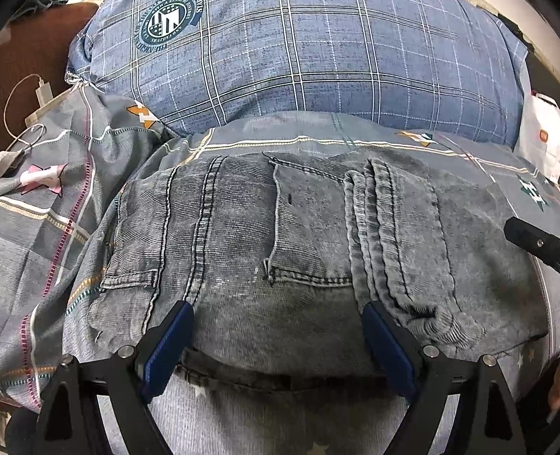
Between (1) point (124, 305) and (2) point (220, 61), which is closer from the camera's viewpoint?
(1) point (124, 305)

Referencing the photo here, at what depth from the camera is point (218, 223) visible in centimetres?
16.6

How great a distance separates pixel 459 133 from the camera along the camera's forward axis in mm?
439

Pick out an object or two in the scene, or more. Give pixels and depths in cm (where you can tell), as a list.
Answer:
- grey patterned bed sheet (50, 215)
- large blue plaid pillow (297, 56): 36.5 cm

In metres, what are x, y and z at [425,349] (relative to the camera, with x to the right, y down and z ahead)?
(0.056, 0.045, 0.066)

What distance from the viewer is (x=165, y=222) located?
17.4cm

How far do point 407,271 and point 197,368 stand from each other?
15.9 centimetres

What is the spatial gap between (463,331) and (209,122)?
0.512 m

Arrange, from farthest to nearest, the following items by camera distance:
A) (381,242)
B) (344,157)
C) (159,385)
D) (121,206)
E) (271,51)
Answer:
(271,51) > (344,157) > (121,206) > (381,242) > (159,385)

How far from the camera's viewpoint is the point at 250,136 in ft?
1.202

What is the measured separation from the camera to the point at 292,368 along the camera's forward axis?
0.108 meters

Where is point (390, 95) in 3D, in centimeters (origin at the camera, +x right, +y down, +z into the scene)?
(23.8, -28.8, 40.5)

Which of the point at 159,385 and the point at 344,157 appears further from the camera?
the point at 344,157

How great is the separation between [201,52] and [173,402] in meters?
0.535

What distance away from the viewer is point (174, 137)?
444 mm

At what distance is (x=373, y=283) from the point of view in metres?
0.149

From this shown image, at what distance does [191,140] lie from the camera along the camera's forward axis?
40.0 cm

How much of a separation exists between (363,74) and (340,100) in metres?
0.080
